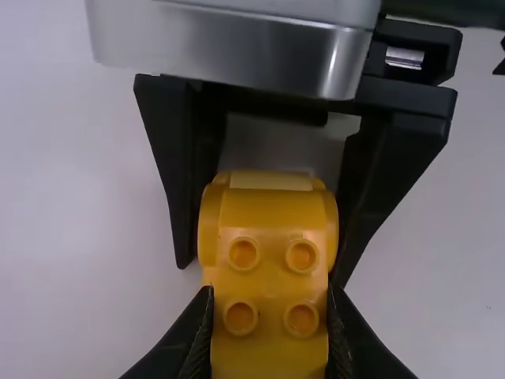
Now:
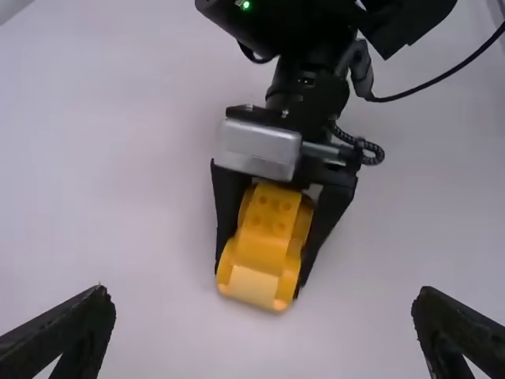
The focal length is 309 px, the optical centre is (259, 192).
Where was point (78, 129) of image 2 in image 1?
out of view
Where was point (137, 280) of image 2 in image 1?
out of view
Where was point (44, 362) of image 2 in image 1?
on the gripper
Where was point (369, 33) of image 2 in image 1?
moved
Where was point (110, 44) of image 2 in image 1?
out of view
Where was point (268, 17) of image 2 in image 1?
moved
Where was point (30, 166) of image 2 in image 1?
out of view
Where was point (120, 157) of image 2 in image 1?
out of view
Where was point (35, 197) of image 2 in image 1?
out of view
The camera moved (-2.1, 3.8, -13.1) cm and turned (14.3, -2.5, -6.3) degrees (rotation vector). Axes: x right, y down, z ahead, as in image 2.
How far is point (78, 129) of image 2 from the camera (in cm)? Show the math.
In image 1: out of view, so can't triangulate
Depth ≈ 31.0 cm
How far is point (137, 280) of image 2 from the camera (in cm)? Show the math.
In image 1: out of view, so can't triangulate
Depth ≈ 23.3 cm
